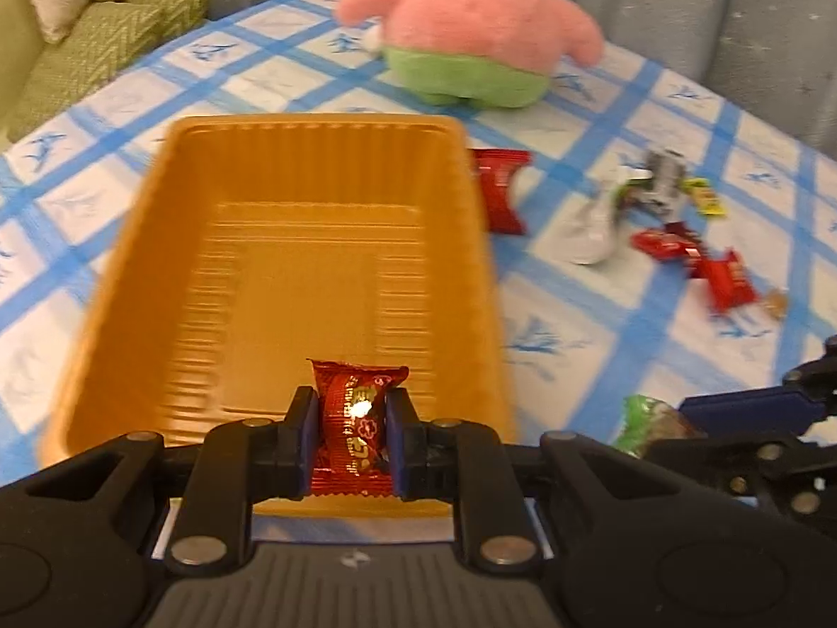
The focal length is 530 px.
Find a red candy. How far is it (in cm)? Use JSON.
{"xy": [496, 166], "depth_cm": 36.3}
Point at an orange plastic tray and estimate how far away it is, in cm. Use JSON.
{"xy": [275, 242], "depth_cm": 37.2}
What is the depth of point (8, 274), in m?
0.357
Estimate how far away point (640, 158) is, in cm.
43.4
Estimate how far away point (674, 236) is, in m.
0.346
